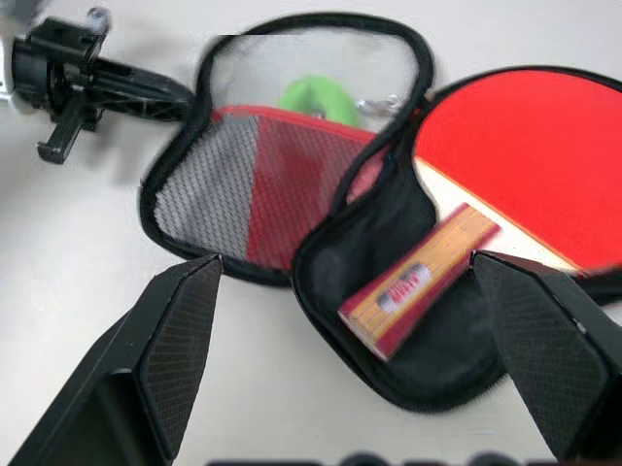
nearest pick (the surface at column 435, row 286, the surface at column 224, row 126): surface at column 435, row 286
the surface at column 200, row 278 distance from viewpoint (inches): 3.4
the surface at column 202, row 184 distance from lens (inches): 9.5
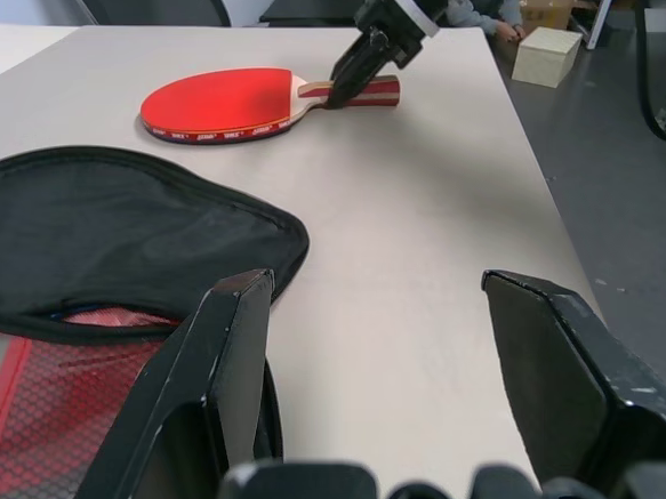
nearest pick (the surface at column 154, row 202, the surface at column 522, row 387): surface at column 522, row 387
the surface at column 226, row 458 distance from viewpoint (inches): 2.5
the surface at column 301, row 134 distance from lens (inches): 16.2
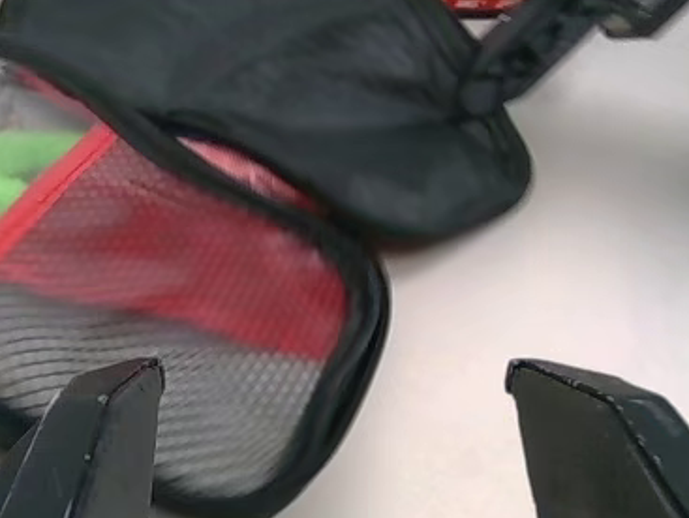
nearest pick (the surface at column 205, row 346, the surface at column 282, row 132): surface at column 205, row 346
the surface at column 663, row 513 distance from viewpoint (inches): 2.7
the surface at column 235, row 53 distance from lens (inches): 12.5
